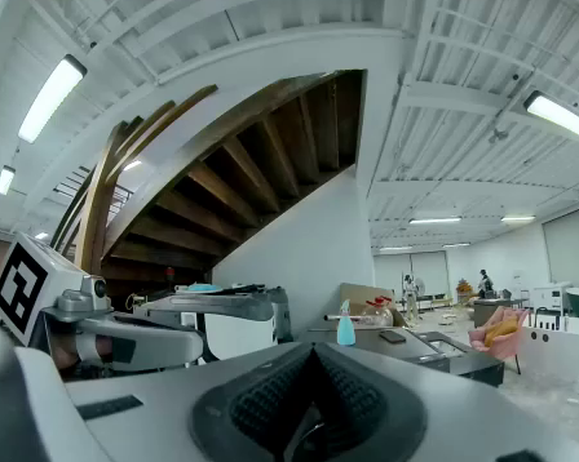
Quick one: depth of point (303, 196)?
2.23 meters
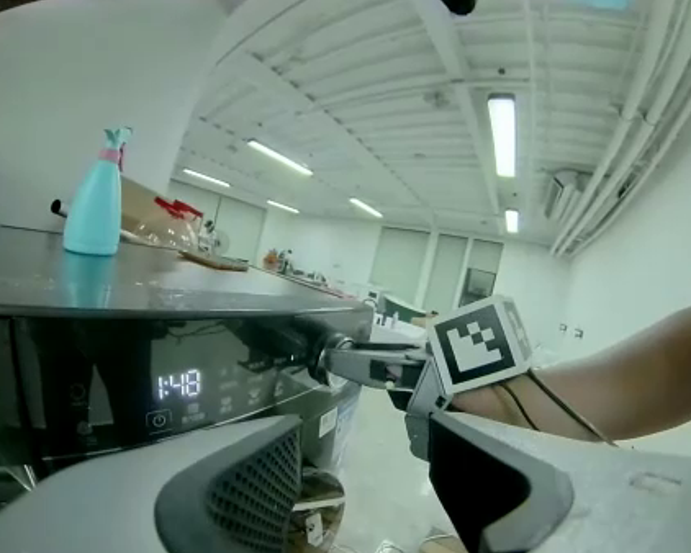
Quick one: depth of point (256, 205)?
5.89 meters
